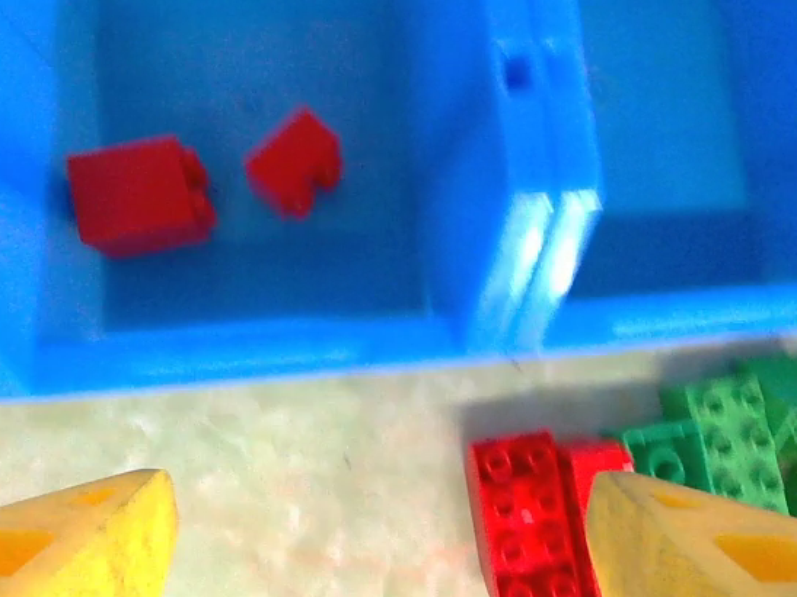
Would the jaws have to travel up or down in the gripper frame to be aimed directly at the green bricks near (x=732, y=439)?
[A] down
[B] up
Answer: A
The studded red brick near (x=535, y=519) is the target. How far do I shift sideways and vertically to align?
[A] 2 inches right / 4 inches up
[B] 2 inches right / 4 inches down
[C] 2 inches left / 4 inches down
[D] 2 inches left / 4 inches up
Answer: B
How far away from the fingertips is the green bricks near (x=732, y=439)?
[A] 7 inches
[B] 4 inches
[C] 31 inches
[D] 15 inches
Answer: A
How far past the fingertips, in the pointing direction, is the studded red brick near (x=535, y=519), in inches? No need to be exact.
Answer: 3 inches
